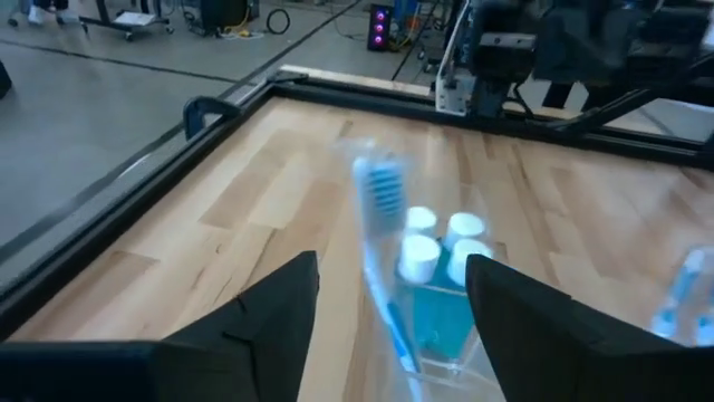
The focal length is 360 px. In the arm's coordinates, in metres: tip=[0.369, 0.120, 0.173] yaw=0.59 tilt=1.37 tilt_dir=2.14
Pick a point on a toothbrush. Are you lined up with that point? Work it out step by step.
Toothbrush: at (377, 174)
Going straight down, the gripper lands: below the image
Error right in the image: about -0.006 m
Error up in the image: about 0.022 m
Image right, in the arm's axes = (cos(yaw), sin(yaw)) = (cos(0.59), sin(0.59)) = (0.831, 0.556)
Image up, in the arm's axes = (-sin(yaw), cos(yaw)) = (-0.556, 0.831)
Move = error right * image right + error up * image up = -0.006 * (0.831, 0.556) + 0.022 * (-0.556, 0.831) = (-0.017, 0.015) m
Target = tip + move = (0.369, 0.120) + (-0.017, 0.015) = (0.352, 0.135) m
Length of the move = sqrt((-0.017)^2 + 0.015^2) = 0.023 m
Lined up (within 0.02 m)? 0.023 >= 0.02, so no
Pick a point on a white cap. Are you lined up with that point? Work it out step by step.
White cap: at (420, 247)
Going straight down, the gripper lands: below the image
Error right in the image: about 0.030 m
Error up in the image: about 0.086 m
Image right, in the arm's axes = (cos(yaw), sin(yaw)) = (cos(0.59), sin(0.59)) = (0.831, 0.556)
Image up, in the arm's axes = (-sin(yaw), cos(yaw)) = (-0.556, 0.831)
Move = error right * image right + error up * image up = 0.030 * (0.831, 0.556) + 0.086 * (-0.556, 0.831) = (-0.023, 0.088) m
Target = tip + move = (0.369, 0.120) + (-0.023, 0.088) = (0.346, 0.208) m
Length of the move = sqrt((-0.023)^2 + 0.088^2) = 0.091 m
Lined up (within 0.02 m)? 0.091 >= 0.02, so no
